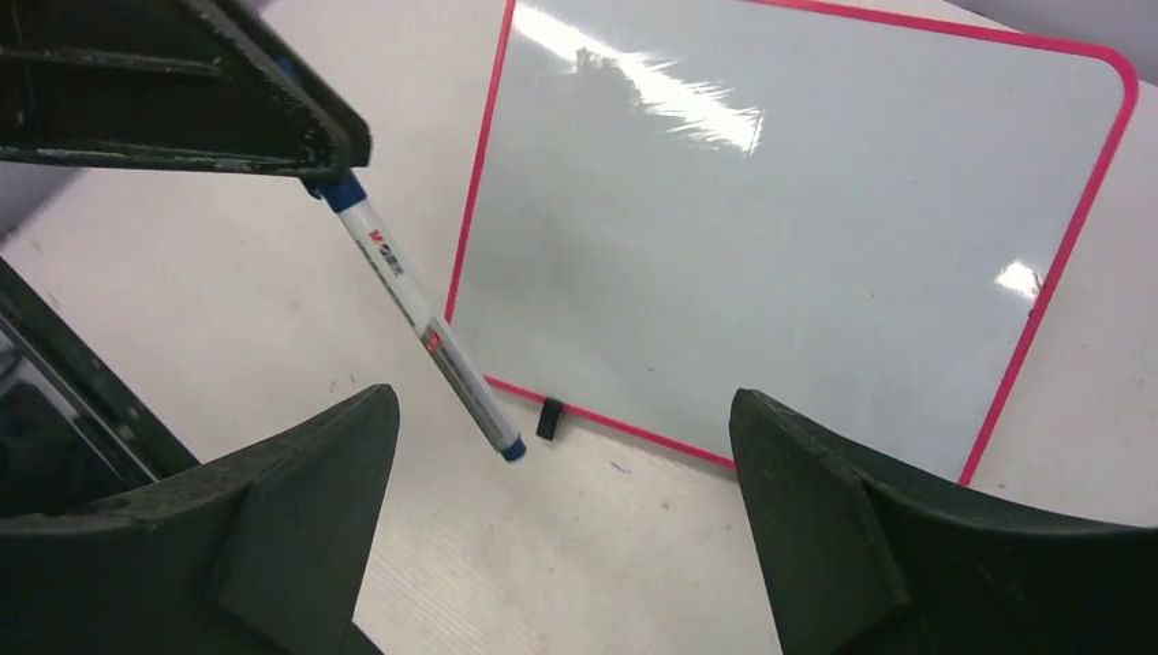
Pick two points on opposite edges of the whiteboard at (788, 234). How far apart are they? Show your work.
Real span ≈ 34.8 cm
Opposite edges: (472, 181), (1058, 279)
Span in the image = sqrt((1058 - 472)^2 + (279 - 181)^2) = 594 px
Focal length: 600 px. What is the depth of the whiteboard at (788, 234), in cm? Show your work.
Distance from the camera = focal length * real span / span in the image = 600 * 34.8 / 594 = 35.2 cm
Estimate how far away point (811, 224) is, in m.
0.34
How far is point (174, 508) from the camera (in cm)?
7.1
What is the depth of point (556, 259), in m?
0.39
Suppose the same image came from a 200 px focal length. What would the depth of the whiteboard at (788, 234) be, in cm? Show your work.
Distance from the camera = focal length * real span / span in the image = 200 * 34.8 / 594 = 11.7 cm
